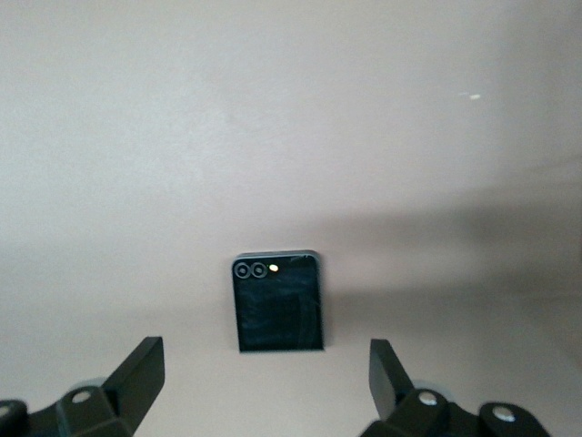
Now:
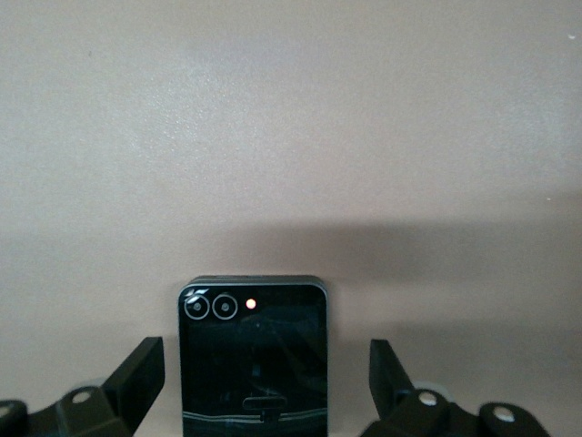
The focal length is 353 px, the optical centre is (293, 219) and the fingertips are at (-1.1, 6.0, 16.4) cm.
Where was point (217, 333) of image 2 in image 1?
[255, 286]
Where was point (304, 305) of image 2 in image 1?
[306, 267]
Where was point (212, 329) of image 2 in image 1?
[252, 283]
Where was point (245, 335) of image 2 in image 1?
[272, 287]
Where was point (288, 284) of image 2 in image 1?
[295, 255]
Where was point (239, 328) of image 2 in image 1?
[268, 282]
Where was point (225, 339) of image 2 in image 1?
[259, 289]
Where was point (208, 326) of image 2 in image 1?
[250, 282]
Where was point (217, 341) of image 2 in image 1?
[255, 291]
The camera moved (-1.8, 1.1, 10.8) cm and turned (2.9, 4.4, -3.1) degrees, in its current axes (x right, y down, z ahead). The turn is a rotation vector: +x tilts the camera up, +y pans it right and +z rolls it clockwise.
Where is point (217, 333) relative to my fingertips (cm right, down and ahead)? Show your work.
Same point in image 1: (255, 286)
Lens distortion: small
Corrected for the turn = (255, 286) rotated by (-2.9, -4.4, 3.1) degrees = (223, 303)
Parallax in y = 303 - 333 = -30 px
Pixels from centre = 303 - 219 = 84 px
Depth = (focal length · move down - pixels from centre · move ahead) / parallax = (353 · 1.1 - 84 · 10.8) / (-30) = (388.3 - 907.2) / (-30) = -518.9 / (-30) = 17.3 cm
Right of the camera = (x - centre x) · depth / focal length = (217 - 293) · 17.3 / 353 = -3.7 cm
Down from the camera = (y - centre y) · depth / focal length = (333 - 219) · 17.3 / 353 = 5.6 cm
From the fingertips = (right, down, depth) - fingertips = (-3.7, 5.6, 17.3) - (-1.1, 6.0, 16.4) = (-2.6, -0.4, 0.9) cm
Would the fingertips close on that exact spot? maybe
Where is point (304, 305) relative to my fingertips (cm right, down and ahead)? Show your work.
Same point in image 1: (306, 267)
Lens distortion: small
Corrected for the turn = (306, 267) rotated by (-2.9, -4.4, 3.1) degrees = (276, 285)
Parallax in x = 276 - 304 = -28 px
Pixels from centre = 276 - 293 = -17 px
Depth = (focal length · move right - pixels from centre · move ahead) / parallax = (353 · (-1.8) - (-17) · 10.8) / (-28) = (-635.4 - (-183.6)) / (-28) = -451.8 / (-28) = 16.1 cm
Right of the camera = (x - centre x) · depth / focal length = (304 - 293) · 16.1 / 353 = 0.5 cm
Down from the camera = (y - centre y) · depth / focal length = (305 - 219) · 16.1 / 353 = 3.9 cm
From the fingertips = (right, down, depth) - fingertips = (0.5, 3.9, 16.1) - (-1.1, 6.0, 16.4) = (1.6, -2.1, -0.3) cm
Would the fingertips close on that exact spot? no
